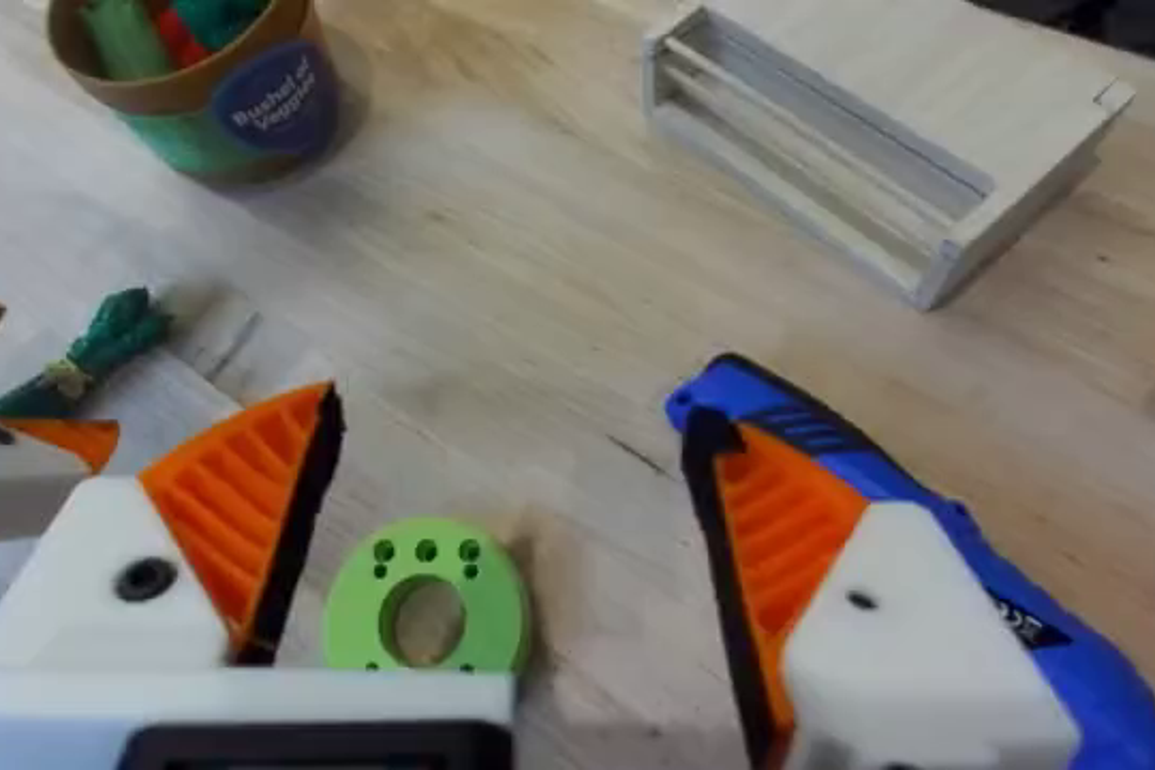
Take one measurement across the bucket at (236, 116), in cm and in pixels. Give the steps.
Actual size ~ 12.9 cm
Opposite edges: (86, 90), (336, 90)
Apparent size = 336 - 86 = 250 px
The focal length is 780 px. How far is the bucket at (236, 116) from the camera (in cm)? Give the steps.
Distance from the camera = focal length * actual size / apparent size = 780 * 12.9 / 250 = 40.2 cm
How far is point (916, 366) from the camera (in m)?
0.35
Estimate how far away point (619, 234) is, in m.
0.41
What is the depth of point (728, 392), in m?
0.32
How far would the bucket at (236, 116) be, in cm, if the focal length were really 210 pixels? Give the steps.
Distance from the camera = focal length * actual size / apparent size = 210 * 12.9 / 250 = 10.8 cm
